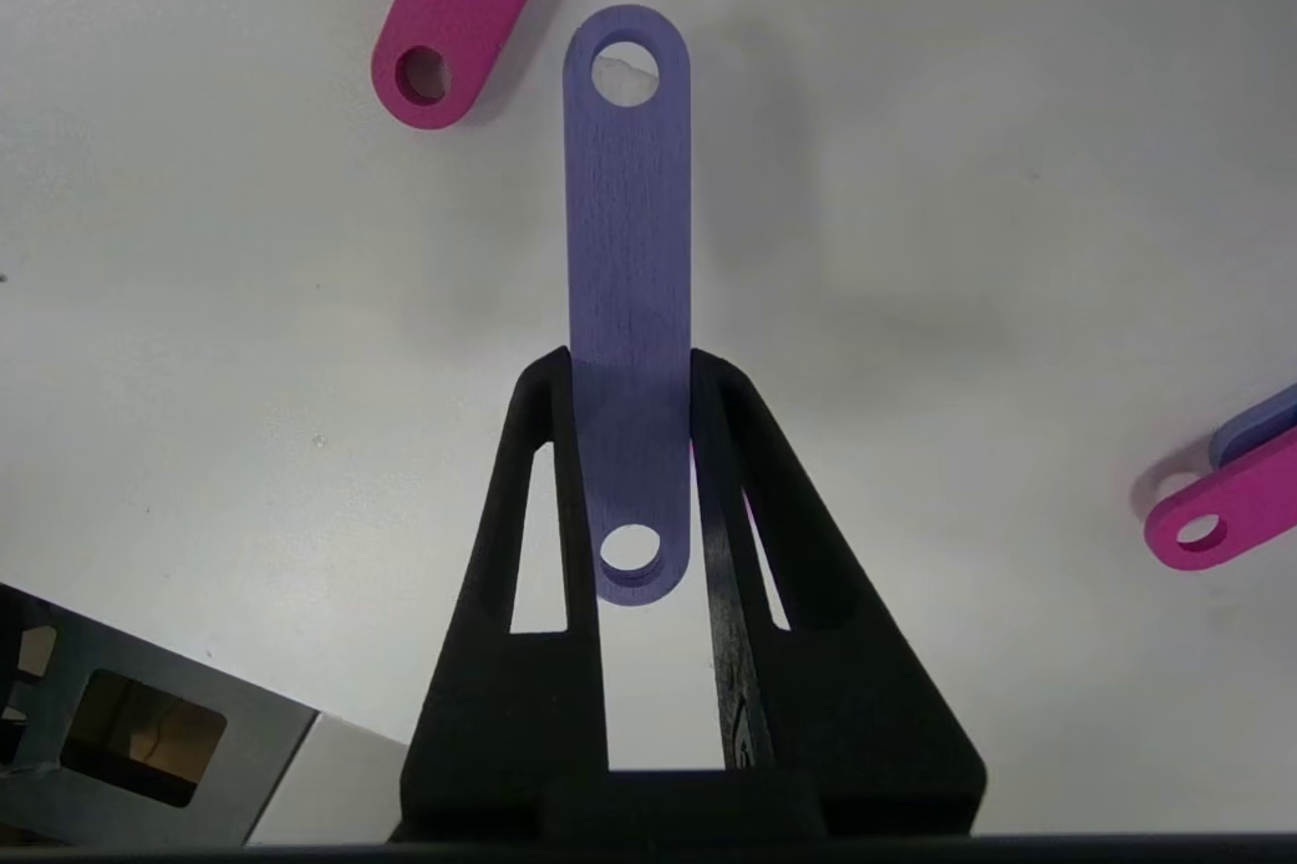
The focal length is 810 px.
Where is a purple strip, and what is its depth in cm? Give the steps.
Pixel: (627, 143)
Opposite edges: (569, 305), (688, 305)
Size in pixels = 688 - 569 = 119 px
Actual size ≈ 1.7 cm
Distance from the camera = focal length · actual size / size in pixels = 810 · 1.7 / 119 = 11.6 cm
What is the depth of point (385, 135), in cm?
14.4
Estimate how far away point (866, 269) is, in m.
0.151
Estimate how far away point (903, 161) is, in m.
0.141
